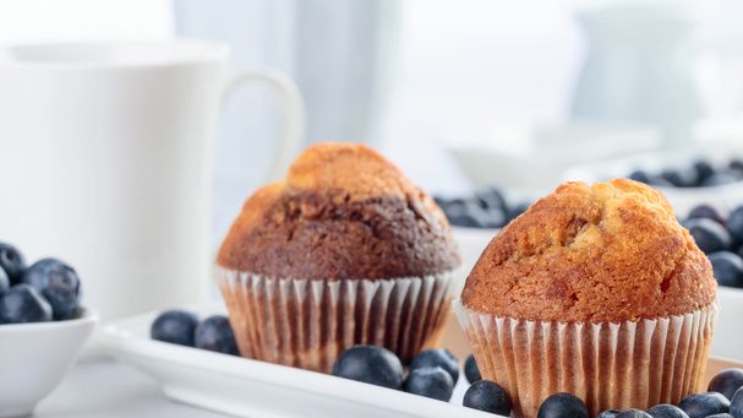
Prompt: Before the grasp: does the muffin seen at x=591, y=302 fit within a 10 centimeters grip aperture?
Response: Yes

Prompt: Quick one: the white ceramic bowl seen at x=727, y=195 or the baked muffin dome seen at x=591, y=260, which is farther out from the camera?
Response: white ceramic bowl

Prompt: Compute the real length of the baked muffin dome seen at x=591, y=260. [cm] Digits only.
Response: 6.3

